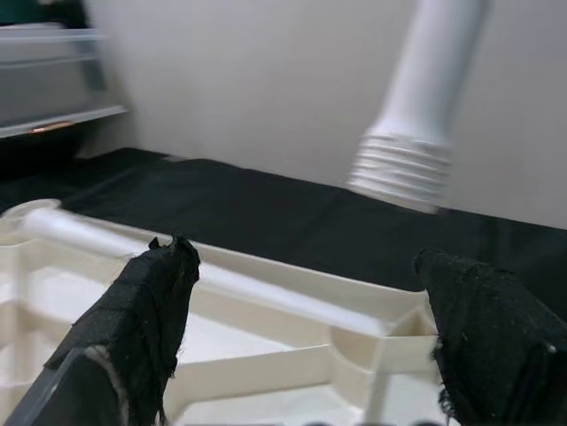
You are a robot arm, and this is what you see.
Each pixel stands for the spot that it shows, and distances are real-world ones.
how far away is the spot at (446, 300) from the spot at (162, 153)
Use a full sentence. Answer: The straight-line distance between the spot at (162, 153) and the spot at (446, 300) is 79.3 centimeters.
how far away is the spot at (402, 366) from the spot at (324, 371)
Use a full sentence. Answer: The straight-line distance between the spot at (324, 371) and the spot at (402, 366) is 5.1 centimeters.
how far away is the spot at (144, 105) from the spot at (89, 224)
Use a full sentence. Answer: The straight-line distance between the spot at (89, 224) and the spot at (144, 105) is 44.7 centimeters.
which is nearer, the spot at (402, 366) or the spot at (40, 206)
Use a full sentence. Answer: Comparing the spot at (402, 366) and the spot at (40, 206), the smaller distance from the camera belongs to the spot at (402, 366).
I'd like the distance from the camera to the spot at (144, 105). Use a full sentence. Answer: Measured from the camera, the spot at (144, 105) is 77.3 centimeters away.
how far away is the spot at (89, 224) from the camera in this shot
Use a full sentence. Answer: In camera coordinates, the spot at (89, 224) has a depth of 40.9 centimeters.
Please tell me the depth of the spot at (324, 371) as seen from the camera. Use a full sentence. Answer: Measured from the camera, the spot at (324, 371) is 23.8 centimeters away.
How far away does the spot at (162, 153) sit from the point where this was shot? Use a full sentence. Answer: The image puts the spot at (162, 153) at a depth of 79.9 centimeters.
